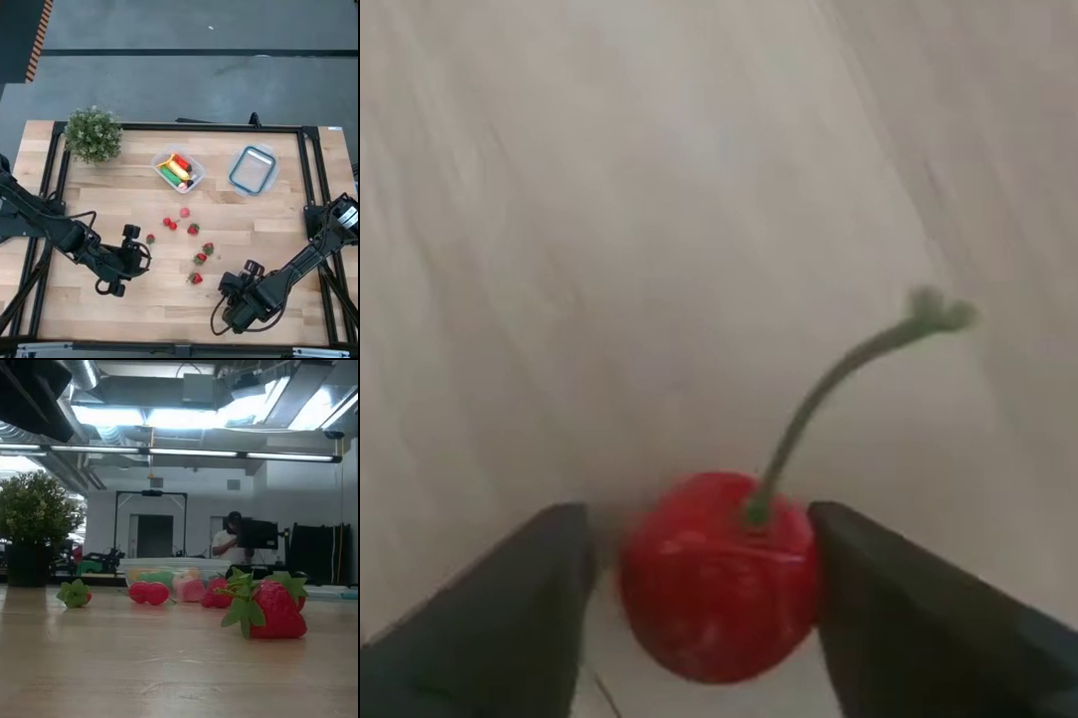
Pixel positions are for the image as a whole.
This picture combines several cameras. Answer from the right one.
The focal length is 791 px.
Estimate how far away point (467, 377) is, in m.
0.11
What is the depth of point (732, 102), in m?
0.11
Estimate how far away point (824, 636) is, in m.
0.11
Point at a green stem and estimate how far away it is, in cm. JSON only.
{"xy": [807, 411], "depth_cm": 11.0}
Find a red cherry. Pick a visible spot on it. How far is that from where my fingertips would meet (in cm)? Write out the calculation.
Where the fingertips would meet: pixel (714, 537), depth ~ 10.9 cm
Red cherry: pixel (720, 585), depth ~ 9.0 cm
Ahead = object depth - fingertip depth = 9.0 - 10.9 = -1.9 cm
Right of the fingertips ~ -0.1 cm
Down from the fingertips ~ 0.2 cm
Distance = sqrt(ahead**2 + right**2 + down**2) = sqrt((-1.9)**2 + (-0.1)**2 + 0.2**2) = 1.9 cm
